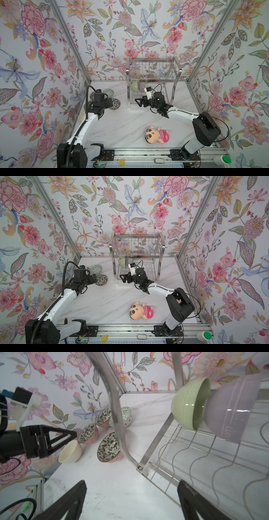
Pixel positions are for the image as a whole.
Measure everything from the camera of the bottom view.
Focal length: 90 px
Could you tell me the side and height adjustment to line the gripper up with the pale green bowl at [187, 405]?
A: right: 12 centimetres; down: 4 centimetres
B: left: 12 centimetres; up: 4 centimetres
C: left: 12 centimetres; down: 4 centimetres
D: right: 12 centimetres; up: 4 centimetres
D
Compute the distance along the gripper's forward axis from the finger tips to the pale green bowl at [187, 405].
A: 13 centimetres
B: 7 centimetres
A
